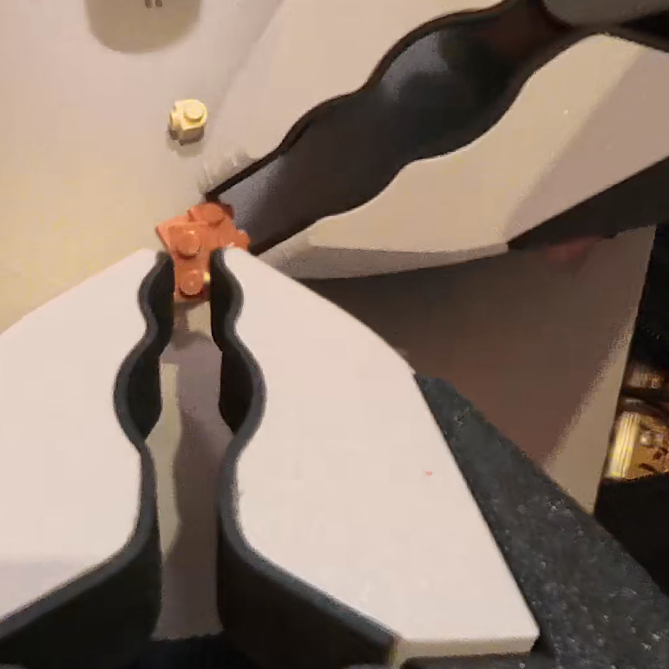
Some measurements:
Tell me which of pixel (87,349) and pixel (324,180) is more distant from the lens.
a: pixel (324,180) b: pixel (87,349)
a
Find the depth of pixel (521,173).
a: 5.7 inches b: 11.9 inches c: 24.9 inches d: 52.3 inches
a
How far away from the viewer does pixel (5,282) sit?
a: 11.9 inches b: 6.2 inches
b
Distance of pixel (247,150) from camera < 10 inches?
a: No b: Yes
b
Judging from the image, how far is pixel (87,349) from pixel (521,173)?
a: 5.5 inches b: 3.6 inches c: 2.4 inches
b
